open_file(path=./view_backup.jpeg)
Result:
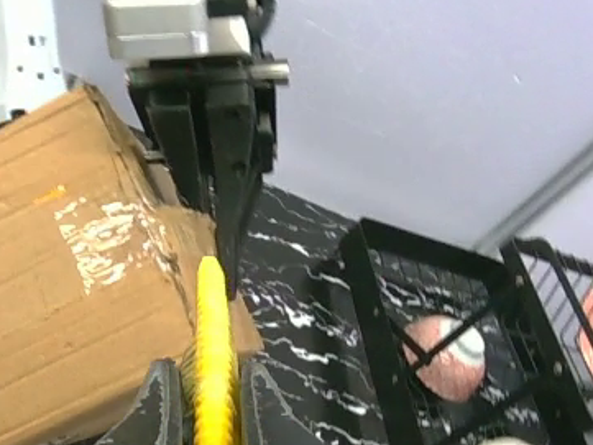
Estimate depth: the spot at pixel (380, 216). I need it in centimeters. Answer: About 110.0 centimeters.
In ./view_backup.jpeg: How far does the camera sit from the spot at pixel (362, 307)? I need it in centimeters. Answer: Maybe 82.7 centimeters.
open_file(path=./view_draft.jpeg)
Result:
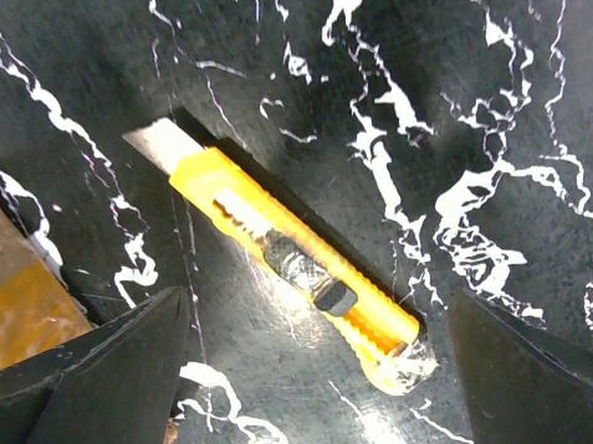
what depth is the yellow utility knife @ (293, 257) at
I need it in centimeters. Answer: Close to 18.0 centimeters.
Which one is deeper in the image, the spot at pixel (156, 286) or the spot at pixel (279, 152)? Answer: I think the spot at pixel (156, 286).
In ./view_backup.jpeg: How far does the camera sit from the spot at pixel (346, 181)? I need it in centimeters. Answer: Looks like 104.3 centimeters.
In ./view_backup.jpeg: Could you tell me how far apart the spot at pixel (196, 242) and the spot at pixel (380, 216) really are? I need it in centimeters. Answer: Around 78.5 centimeters, point to point.
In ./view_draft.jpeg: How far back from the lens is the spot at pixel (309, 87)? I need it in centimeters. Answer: The depth is 16.8 centimeters.
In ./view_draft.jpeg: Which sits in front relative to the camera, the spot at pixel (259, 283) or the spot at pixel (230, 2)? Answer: The spot at pixel (230, 2), it seems.
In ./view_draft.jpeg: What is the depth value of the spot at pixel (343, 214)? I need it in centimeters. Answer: The depth is 18.4 centimeters.
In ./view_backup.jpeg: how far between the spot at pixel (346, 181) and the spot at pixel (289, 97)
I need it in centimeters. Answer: Roughly 17.9 centimeters.
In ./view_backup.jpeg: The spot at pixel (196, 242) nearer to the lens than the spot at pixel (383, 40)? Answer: Yes
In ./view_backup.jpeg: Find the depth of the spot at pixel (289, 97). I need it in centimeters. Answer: Maybe 93.3 centimeters.
